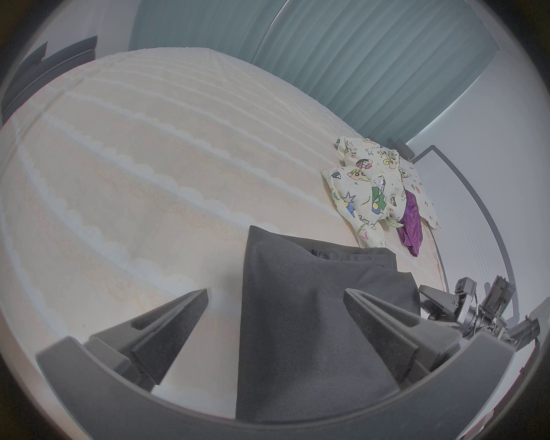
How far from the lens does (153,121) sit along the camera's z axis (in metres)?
0.142

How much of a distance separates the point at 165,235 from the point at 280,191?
0.138 m

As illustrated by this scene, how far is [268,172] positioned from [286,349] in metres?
0.194

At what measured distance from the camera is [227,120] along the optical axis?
0.708ft

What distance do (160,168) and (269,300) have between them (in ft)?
0.528

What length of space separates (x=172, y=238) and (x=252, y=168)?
12.8 cm

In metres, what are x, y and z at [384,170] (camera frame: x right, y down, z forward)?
(0.263, -0.119, 0.296)

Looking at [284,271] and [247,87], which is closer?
[284,271]

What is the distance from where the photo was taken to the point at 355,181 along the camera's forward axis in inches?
9.36

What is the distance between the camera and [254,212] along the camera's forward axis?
15.5cm

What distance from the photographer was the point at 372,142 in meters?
0.379

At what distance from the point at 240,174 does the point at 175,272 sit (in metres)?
0.126

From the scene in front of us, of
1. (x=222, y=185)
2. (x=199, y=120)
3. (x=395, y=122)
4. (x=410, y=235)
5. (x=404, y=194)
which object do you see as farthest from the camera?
(x=395, y=122)

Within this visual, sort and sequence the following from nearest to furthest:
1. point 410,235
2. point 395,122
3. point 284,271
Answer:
point 284,271, point 410,235, point 395,122

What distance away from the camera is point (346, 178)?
0.765 feet

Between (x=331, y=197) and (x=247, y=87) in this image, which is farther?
(x=247, y=87)

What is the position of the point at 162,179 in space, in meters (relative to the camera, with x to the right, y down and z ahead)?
(-0.108, -0.039, 0.120)

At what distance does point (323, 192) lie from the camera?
0.241 m

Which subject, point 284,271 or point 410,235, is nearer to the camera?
point 284,271

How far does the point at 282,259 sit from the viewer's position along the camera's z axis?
12.5cm

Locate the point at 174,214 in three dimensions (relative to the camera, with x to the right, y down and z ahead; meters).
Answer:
(-0.085, -0.005, 0.113)

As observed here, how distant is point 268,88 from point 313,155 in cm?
41.2

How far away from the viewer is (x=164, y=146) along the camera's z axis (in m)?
0.136
